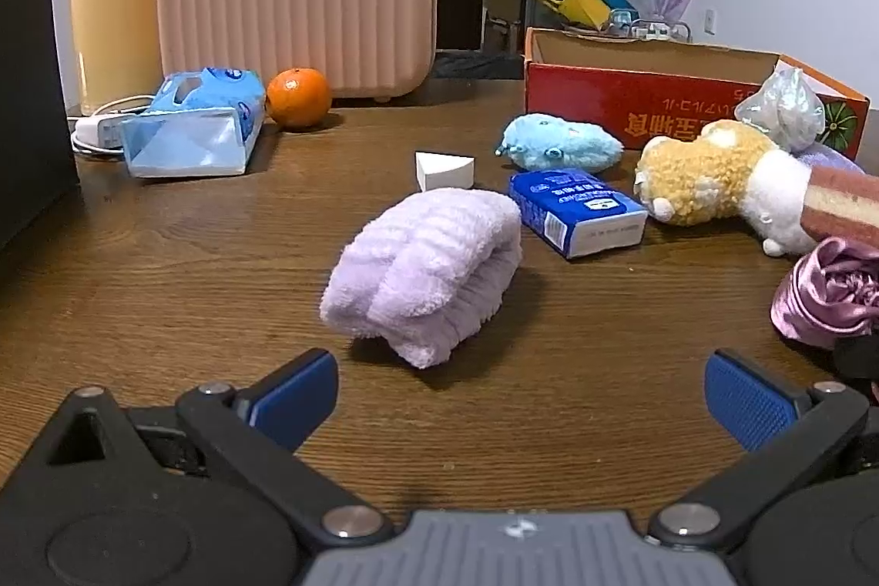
Seen from the wrist camera, is moving the light-blue plush near 536,141 toward the orange near 296,95 a move to the right or to the left?
Answer: left
Toward which side of the frame must the blue-and-white small box near 584,217 be moved to get to the orange near 296,95? Say left or right.
Answer: left
Compared to the blue-and-white small box near 584,217, is the orange near 296,95 down or up on screen?
Answer: up
Toward the blue-and-white small box near 584,217: does the orange near 296,95 go closer to the camera or farther from the camera?
Answer: closer
